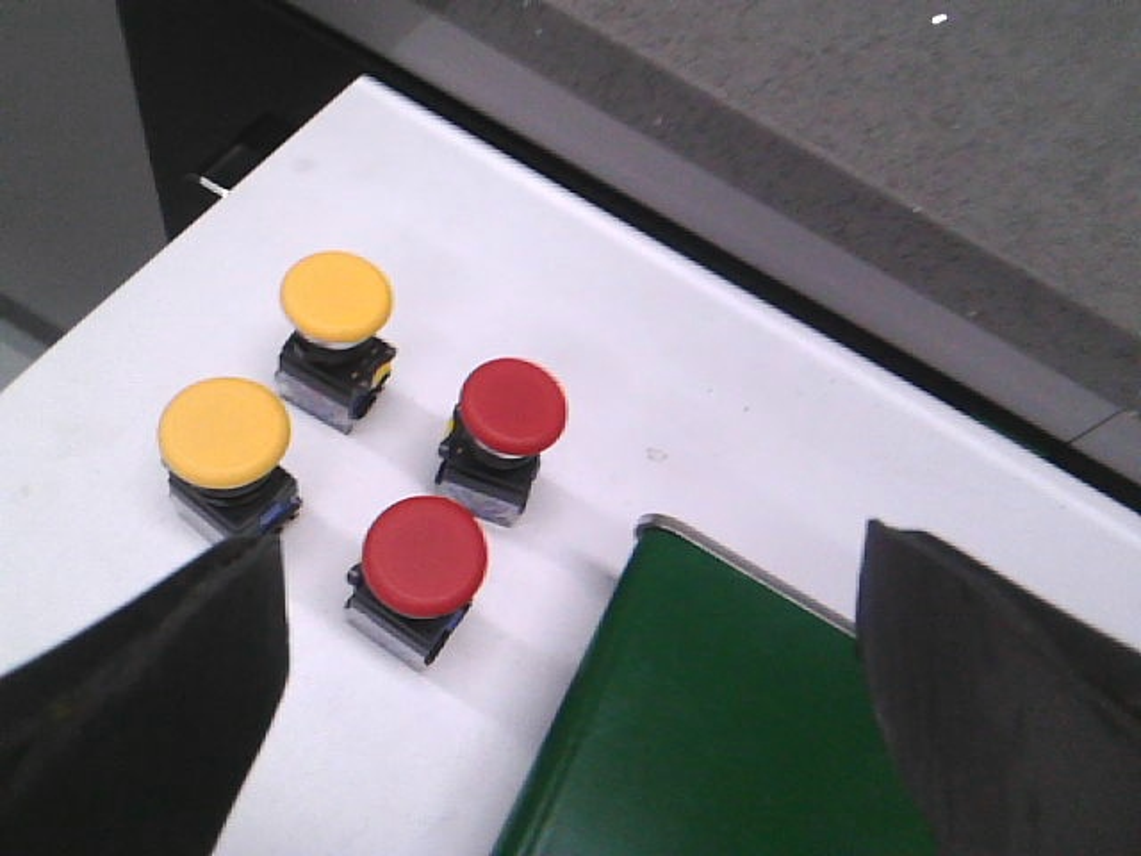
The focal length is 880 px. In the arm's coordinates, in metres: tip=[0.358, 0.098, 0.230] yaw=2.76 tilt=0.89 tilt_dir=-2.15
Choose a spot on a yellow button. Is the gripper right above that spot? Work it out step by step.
Yellow button: at (223, 428)
Where the gripper would land: (391, 790)
Error right in the picture ≈ -0.070 m
Error up in the picture ≈ 0.093 m
Picture right, in the arm's axes = (cos(yaw), sin(yaw)) = (cos(2.76), sin(2.76)) = (-0.928, 0.372)
Picture up, in the arm's axes = (-sin(yaw), cos(yaw)) = (-0.372, -0.928)
Move = error right * picture right + error up * picture up = -0.070 * (-0.928, 0.372) + 0.093 * (-0.372, -0.928) = (0.030, -0.112) m
Goal = tip + move = (0.358, 0.098) + (0.030, -0.112) = (0.388, -0.014) m
Distance to move = sqrt(0.030^2 + (-0.112)^2) = 0.116 m
Lined up (within 0.02 m)? 0.116 >= 0.02, so no
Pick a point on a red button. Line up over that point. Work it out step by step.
Red button: at (425, 548)
Where the gripper would land: (391, 790)
Error right in the picture ≈ -0.005 m (measured in the arm's xy plane; from this camera angle, the point appears right of the landing spot)
Error up in the picture ≈ 0.061 m
Picture right, in the arm's axes = (cos(yaw), sin(yaw)) = (cos(2.76), sin(2.76)) = (-0.928, 0.372)
Picture up, in the arm's axes = (-sin(yaw), cos(yaw)) = (-0.372, -0.928)
Move = error right * picture right + error up * picture up = -0.005 * (-0.928, 0.372) + 0.061 * (-0.372, -0.928) = (-0.018, -0.058) m
Goal = tip + move = (0.358, 0.098) + (-0.018, -0.058) = (0.340, 0.040) m
Distance to move = sqrt((-0.018)^2 + (-0.058)^2) = 0.061 m
Lined up before the move (within 0.02 m)? 0.061 >= 0.02, so no
